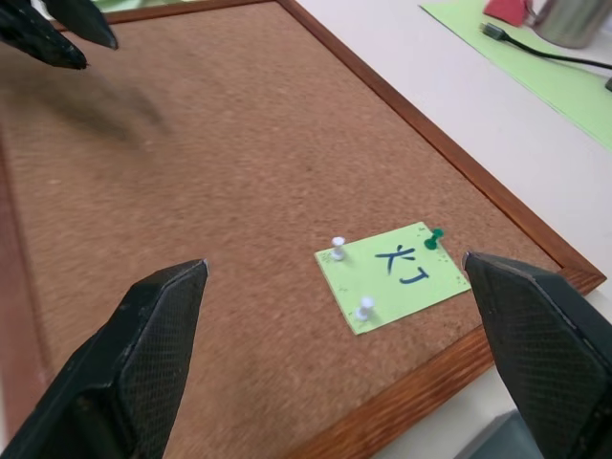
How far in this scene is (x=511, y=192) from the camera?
0.271 meters

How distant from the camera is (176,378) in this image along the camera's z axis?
0.081 meters

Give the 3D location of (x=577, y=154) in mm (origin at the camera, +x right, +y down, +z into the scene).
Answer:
(229, -62, 310)

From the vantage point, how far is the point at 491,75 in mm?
373

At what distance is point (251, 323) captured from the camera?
179 millimetres

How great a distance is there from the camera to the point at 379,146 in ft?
0.872

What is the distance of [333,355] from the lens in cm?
17.4

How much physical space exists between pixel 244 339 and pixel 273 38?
0.275 metres

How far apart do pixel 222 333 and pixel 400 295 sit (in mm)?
91

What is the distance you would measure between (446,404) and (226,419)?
0.333 feet

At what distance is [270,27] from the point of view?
34.8 cm

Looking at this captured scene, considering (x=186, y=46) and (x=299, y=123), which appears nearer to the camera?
(x=299, y=123)

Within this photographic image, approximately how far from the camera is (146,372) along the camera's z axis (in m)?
0.066

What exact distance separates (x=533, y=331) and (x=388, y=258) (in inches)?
5.36

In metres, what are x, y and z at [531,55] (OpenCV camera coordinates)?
(0.254, -0.192, 0.413)

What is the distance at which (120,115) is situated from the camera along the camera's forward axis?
25.4 centimetres

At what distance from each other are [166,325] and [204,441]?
9.6 centimetres

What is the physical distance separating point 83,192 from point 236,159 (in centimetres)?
9.0

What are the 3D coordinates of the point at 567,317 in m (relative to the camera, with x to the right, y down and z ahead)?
(0.046, 0.015, 0.065)

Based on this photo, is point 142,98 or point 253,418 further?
point 142,98

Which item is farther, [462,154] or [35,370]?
[462,154]

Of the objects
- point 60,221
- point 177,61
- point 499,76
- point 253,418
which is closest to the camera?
point 253,418

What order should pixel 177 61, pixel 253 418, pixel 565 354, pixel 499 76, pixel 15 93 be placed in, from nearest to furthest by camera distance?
1. pixel 565 354
2. pixel 253 418
3. pixel 15 93
4. pixel 177 61
5. pixel 499 76
